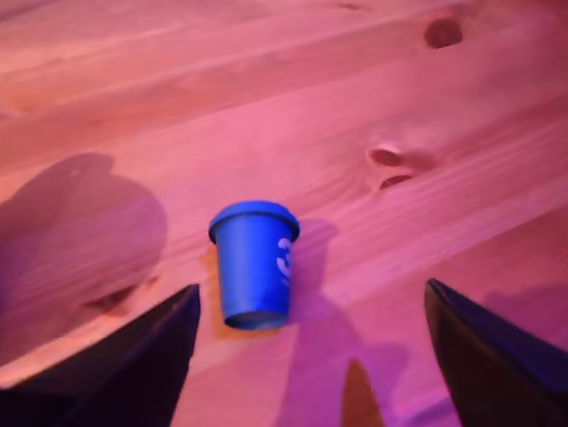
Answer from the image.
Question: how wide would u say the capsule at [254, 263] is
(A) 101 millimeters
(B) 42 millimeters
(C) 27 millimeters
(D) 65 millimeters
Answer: (C)

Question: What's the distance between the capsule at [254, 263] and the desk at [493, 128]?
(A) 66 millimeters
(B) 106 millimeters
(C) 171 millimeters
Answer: (C)

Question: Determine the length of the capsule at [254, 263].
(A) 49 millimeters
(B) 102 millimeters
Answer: (A)

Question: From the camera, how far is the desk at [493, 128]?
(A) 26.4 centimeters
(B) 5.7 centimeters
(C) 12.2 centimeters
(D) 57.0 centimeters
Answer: (A)

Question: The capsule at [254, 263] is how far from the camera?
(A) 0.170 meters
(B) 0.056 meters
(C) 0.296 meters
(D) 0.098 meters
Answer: (A)

